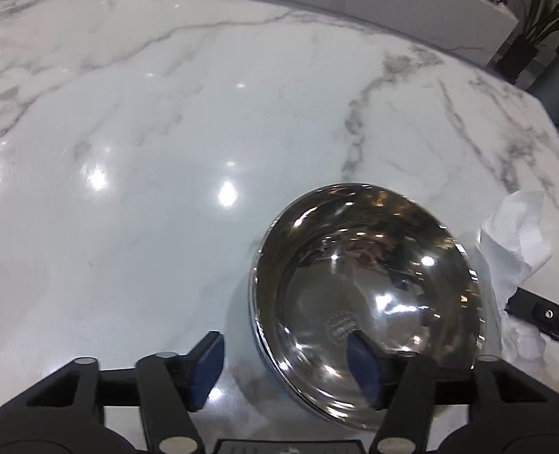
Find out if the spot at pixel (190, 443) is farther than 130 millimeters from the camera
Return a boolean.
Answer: False
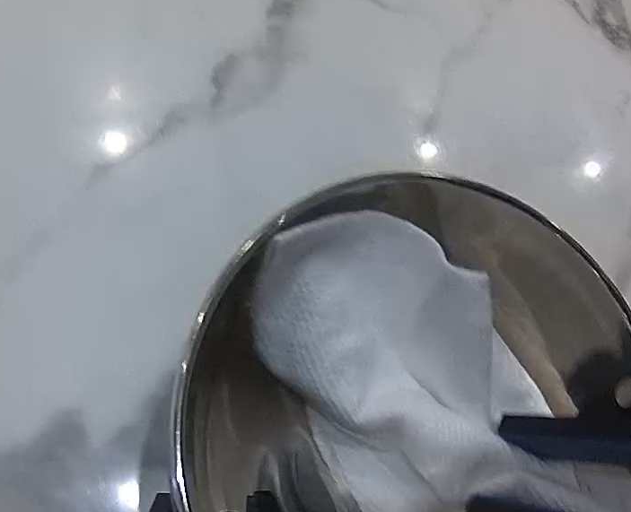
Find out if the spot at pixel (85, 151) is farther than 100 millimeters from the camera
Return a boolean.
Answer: True
